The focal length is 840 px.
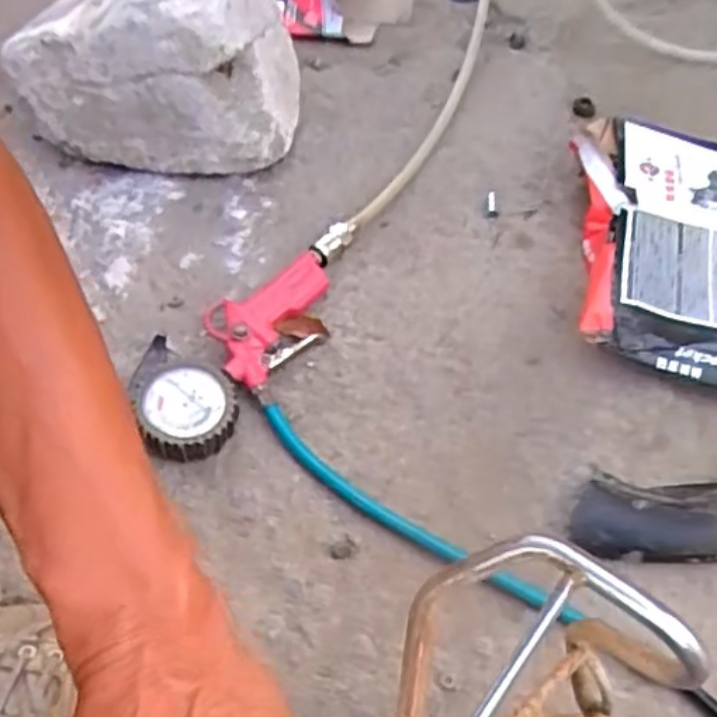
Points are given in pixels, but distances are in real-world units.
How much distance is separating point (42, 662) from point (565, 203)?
1.830 feet

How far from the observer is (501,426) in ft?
2.065

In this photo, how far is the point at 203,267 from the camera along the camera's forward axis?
27.88 inches

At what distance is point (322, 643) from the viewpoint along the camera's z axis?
540 millimetres

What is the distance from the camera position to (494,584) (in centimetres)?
55.0

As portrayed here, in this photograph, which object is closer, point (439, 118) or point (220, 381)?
point (220, 381)

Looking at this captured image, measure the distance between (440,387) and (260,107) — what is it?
286mm

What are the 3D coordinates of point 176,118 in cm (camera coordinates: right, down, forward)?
(-14.8, -19.5, 70.8)

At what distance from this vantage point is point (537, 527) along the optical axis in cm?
57.8

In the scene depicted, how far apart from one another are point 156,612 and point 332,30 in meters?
0.694

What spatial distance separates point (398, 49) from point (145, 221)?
0.327 m

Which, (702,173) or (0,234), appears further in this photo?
(702,173)

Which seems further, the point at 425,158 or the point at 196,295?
the point at 425,158

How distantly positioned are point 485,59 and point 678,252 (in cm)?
33.0

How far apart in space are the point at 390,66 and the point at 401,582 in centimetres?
52.8

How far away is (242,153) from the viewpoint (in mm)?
728

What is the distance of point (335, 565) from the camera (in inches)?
22.46

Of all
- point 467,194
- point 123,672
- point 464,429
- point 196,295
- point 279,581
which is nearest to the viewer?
point 123,672

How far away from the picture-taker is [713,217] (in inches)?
27.46

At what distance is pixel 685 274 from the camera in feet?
2.159

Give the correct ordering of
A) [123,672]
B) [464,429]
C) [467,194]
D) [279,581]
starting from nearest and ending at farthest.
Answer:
[123,672] → [279,581] → [464,429] → [467,194]

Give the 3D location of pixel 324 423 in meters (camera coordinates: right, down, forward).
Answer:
(-0.025, 0.049, 0.628)

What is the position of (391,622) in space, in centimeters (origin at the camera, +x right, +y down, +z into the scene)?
(2.2, 17.5, 54.8)
